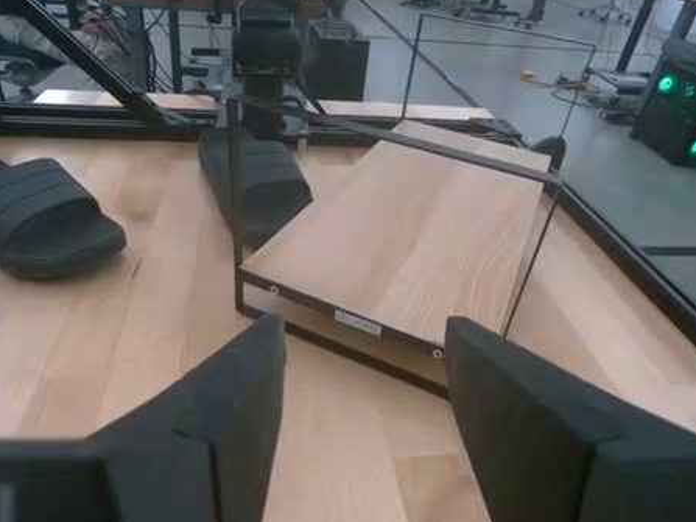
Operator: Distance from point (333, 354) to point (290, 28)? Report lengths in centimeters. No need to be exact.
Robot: approximately 41 cm
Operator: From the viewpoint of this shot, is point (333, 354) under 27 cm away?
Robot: no
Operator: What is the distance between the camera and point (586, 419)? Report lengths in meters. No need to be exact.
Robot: approximately 0.06 m
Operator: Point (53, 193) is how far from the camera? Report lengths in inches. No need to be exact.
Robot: approximately 17 in
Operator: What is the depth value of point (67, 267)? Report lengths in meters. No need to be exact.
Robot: approximately 0.41 m
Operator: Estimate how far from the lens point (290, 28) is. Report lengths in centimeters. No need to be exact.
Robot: approximately 60 cm
